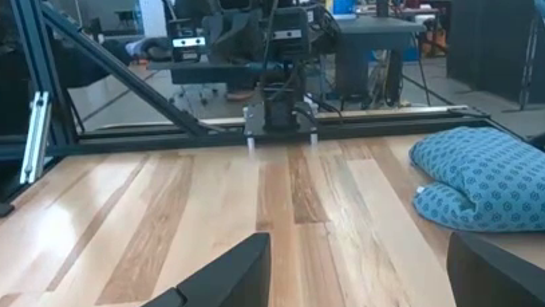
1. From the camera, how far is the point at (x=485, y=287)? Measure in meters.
0.080 m
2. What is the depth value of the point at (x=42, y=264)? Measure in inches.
17.8 in
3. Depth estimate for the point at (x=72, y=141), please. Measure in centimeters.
76.9 cm
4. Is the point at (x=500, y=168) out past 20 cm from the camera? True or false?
True
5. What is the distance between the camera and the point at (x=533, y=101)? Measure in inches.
148.2 in
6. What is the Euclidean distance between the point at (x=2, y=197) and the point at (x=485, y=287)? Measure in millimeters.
719 mm
